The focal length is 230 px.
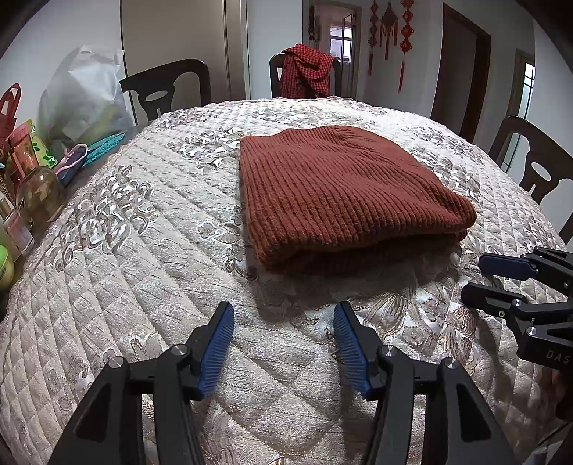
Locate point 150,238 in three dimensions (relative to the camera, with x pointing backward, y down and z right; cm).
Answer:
(-16.7, 0.4, -11.4)

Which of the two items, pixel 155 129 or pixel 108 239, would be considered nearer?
pixel 108 239

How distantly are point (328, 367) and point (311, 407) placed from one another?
2.4cm

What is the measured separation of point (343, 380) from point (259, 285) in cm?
7.6

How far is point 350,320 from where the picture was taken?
0.314ft

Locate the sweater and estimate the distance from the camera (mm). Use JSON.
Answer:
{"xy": [341, 193], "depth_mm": 135}

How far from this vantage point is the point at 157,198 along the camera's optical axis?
211 millimetres

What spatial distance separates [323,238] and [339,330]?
0.049m

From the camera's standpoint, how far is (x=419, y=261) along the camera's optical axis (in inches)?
5.96

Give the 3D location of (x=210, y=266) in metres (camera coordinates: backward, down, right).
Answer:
(-0.147, 0.023, -0.052)

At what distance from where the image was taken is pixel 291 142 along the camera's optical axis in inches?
9.64

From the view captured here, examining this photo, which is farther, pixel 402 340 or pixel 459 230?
pixel 459 230

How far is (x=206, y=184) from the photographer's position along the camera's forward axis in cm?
22.6

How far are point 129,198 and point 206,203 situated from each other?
4.18 inches

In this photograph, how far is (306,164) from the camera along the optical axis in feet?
0.542

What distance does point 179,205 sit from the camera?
0.199m

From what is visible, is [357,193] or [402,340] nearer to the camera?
[402,340]

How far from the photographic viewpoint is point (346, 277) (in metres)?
0.142
